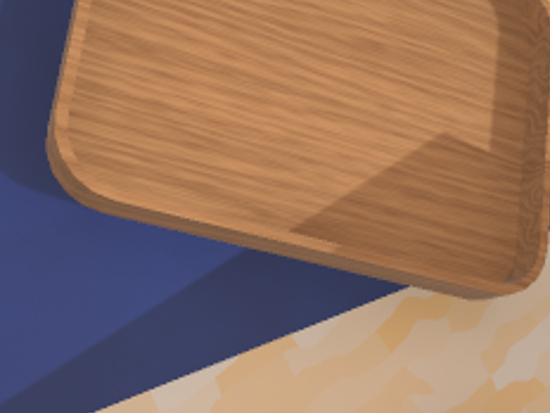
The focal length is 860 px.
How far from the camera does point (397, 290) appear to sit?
328 millimetres

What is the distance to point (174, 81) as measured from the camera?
1.013ft

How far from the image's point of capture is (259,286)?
1.006 feet

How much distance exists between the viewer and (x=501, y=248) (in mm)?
349

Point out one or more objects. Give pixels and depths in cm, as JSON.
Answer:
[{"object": "tray", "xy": [304, 77], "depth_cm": 33.0}]

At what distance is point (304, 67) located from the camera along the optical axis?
0.331 m
